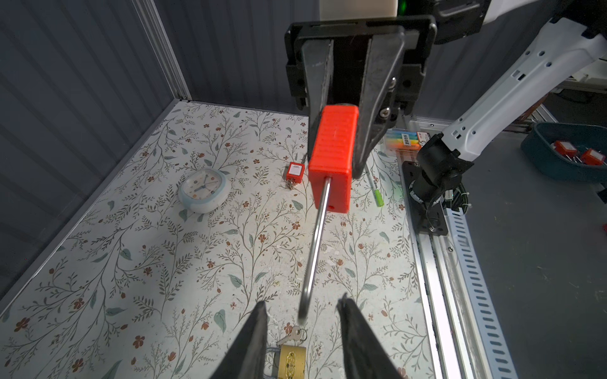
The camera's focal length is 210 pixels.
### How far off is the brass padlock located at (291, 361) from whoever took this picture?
0.318 metres

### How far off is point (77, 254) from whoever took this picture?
0.412 metres

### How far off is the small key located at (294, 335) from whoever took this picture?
0.349 metres

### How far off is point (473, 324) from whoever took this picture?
0.369 metres

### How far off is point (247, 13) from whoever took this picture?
0.558 metres

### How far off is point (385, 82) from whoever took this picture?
0.121 metres

